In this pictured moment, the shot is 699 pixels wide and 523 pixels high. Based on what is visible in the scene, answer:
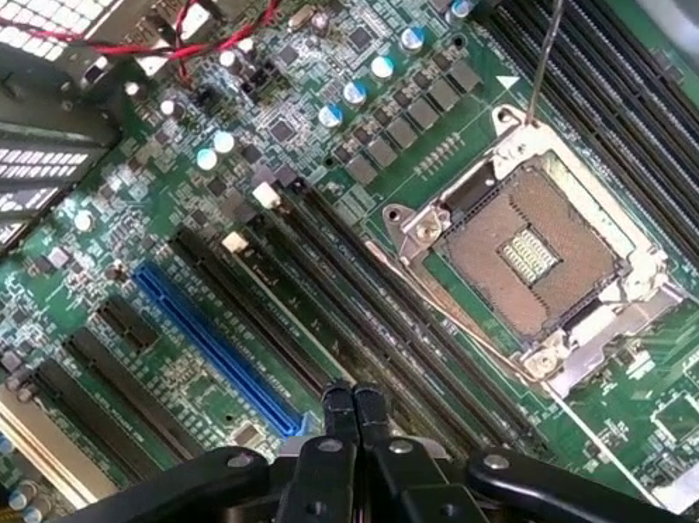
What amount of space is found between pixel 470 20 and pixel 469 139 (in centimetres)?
4.5

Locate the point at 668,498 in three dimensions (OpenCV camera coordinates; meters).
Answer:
(0.098, 0.073, 0.179)

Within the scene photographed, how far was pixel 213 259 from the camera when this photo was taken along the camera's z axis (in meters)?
0.215

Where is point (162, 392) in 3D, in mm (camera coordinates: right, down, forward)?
(-79, 55, 229)

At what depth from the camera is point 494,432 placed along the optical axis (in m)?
0.227

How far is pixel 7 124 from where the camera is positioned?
0.468 feet

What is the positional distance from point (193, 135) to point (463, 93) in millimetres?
106

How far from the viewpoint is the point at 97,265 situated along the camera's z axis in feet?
0.723

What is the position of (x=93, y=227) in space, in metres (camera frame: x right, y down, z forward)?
(-0.104, -0.014, 0.218)

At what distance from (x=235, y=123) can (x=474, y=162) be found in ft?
0.306

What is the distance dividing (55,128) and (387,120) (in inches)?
4.63

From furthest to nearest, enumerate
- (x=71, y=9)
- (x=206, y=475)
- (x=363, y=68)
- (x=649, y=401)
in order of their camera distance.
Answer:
(x=649, y=401), (x=363, y=68), (x=71, y=9), (x=206, y=475)

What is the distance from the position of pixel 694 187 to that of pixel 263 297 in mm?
172

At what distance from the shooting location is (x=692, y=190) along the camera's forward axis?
0.218 meters

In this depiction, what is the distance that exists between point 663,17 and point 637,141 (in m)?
0.046

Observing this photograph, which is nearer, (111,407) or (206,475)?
(206,475)

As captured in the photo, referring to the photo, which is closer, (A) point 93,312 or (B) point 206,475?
(B) point 206,475

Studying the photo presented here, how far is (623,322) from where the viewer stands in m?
0.216

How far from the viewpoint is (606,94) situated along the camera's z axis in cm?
21.0

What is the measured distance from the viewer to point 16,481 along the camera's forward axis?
0.233 metres

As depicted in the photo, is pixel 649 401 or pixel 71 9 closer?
pixel 71 9

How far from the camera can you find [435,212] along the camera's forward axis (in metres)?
0.214

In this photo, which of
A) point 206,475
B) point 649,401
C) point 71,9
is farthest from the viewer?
point 649,401
